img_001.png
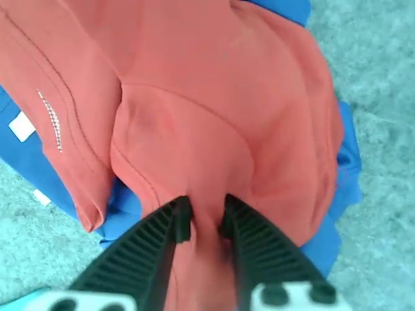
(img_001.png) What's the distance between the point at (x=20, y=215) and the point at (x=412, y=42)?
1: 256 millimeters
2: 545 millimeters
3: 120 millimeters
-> 1
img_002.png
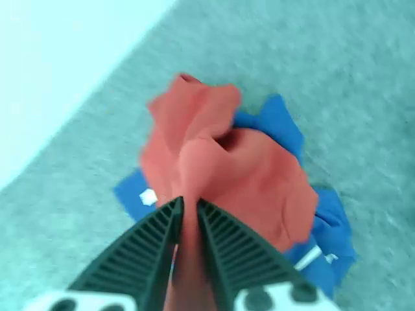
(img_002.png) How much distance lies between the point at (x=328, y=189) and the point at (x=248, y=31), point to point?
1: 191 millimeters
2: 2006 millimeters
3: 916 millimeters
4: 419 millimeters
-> 1
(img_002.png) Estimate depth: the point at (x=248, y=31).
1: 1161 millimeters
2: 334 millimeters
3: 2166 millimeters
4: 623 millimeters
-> 2
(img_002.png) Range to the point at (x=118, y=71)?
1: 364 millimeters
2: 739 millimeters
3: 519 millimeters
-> 1
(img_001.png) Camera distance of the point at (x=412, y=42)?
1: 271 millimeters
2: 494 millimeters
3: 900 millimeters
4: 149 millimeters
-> 4
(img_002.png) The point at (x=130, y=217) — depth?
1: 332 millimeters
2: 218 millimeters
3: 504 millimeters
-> 1
